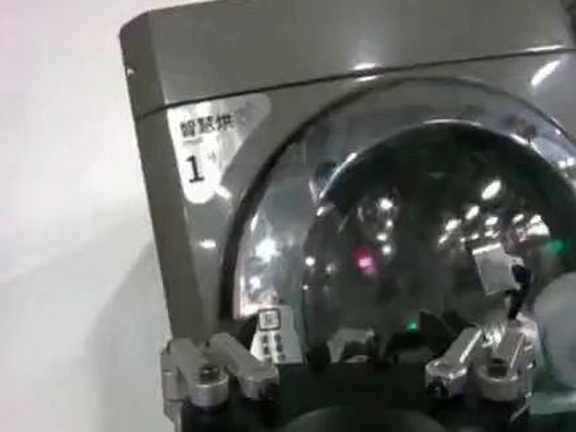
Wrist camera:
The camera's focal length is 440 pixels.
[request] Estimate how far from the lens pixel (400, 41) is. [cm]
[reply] 62.6
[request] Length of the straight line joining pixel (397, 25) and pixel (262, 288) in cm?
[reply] 42.5
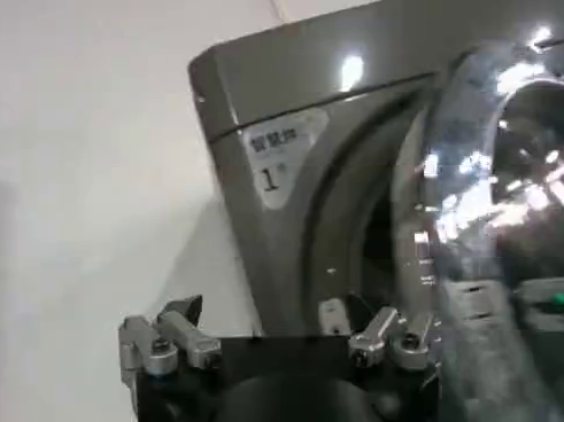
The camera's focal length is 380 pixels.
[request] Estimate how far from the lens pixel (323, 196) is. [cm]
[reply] 54.8
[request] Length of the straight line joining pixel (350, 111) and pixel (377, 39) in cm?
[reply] 13.9
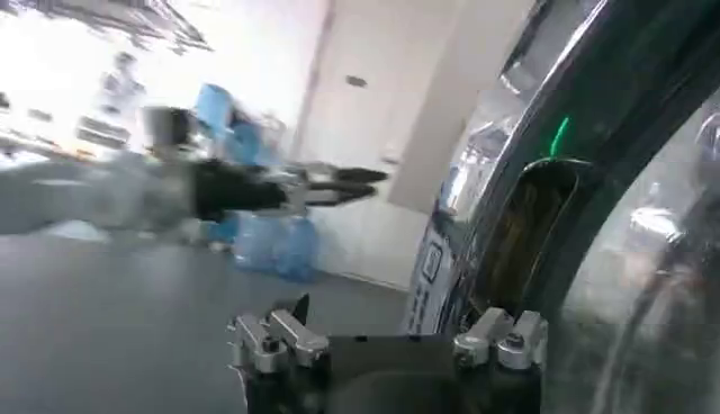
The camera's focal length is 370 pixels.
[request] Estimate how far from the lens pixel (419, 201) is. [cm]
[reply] 152.8
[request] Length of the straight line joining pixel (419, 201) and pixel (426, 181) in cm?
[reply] 8.8
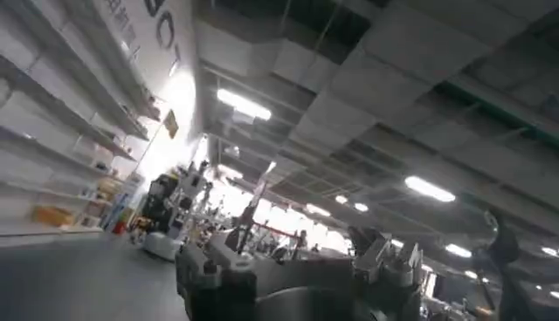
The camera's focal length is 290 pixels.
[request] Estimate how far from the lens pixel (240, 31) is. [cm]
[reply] 508.3
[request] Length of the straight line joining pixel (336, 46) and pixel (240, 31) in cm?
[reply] 170.5
